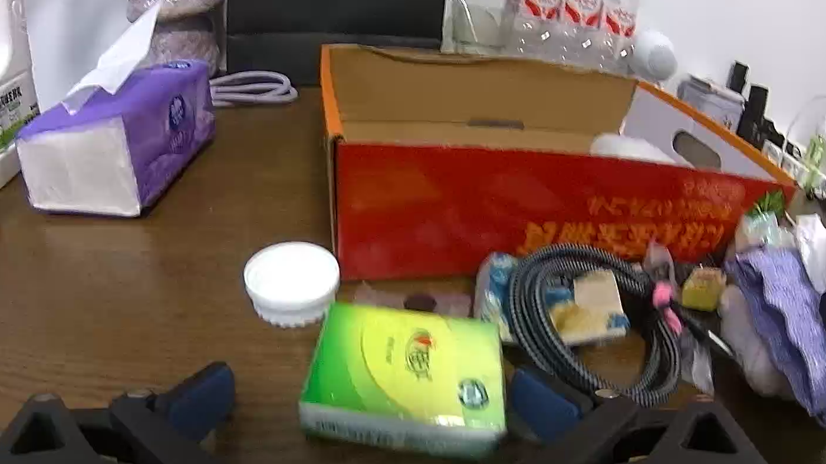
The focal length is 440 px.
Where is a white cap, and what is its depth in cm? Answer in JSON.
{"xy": [292, 281], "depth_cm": 18.3}
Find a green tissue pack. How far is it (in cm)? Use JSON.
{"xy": [400, 380], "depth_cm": 14.0}
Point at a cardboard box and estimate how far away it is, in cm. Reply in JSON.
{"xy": [456, 159], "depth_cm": 16.9}
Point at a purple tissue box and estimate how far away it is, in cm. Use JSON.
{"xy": [112, 156], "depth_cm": 21.8}
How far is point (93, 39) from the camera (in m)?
0.543
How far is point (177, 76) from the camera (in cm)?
26.8
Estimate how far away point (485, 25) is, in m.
0.535
